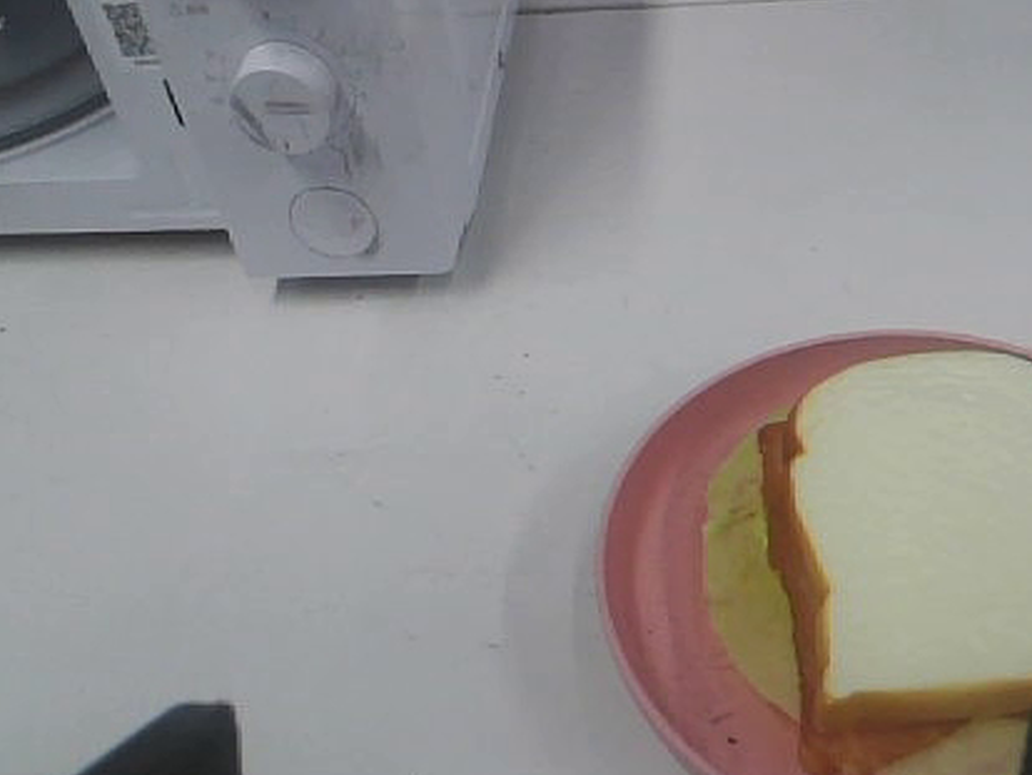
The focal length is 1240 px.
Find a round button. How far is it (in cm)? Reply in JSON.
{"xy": [332, 220], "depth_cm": 51.0}
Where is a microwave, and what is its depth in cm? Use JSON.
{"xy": [270, 78], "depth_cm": 44.5}
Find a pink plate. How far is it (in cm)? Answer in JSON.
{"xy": [709, 713], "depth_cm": 39.7}
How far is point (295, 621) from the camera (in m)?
0.44
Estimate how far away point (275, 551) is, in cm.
45.9
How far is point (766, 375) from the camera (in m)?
0.46
